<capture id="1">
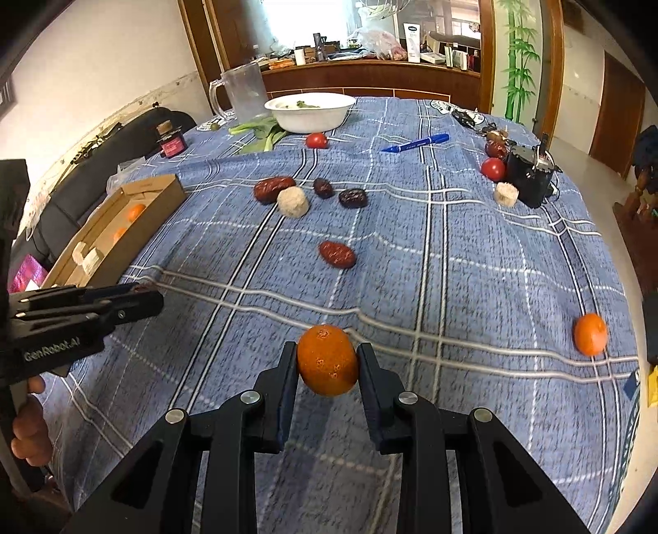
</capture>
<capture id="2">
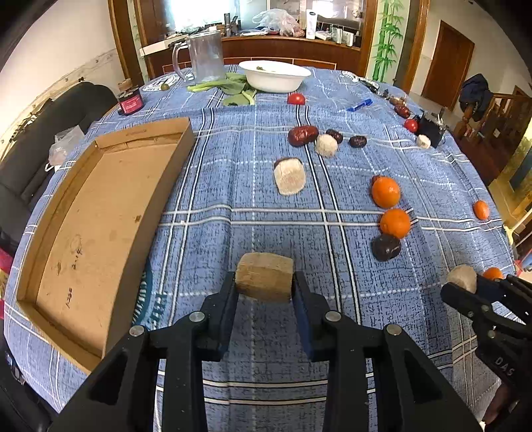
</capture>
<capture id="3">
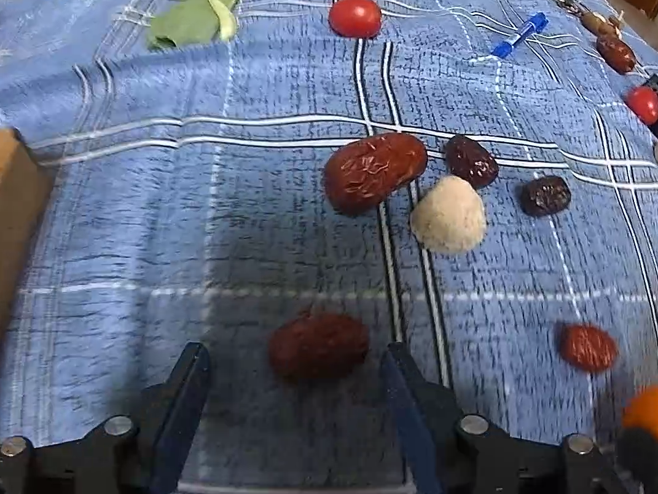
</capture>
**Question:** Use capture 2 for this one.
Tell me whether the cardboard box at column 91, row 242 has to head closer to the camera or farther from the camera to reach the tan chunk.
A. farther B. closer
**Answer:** B

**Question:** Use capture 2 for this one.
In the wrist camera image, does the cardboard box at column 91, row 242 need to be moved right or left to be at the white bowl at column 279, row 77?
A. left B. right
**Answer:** B

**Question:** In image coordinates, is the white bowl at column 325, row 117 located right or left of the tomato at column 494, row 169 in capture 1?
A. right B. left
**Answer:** B

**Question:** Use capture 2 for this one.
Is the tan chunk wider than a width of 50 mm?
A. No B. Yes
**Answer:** A

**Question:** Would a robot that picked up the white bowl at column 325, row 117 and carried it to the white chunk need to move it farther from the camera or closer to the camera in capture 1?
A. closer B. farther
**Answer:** A

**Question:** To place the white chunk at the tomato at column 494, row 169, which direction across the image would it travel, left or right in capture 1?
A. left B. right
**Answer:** B

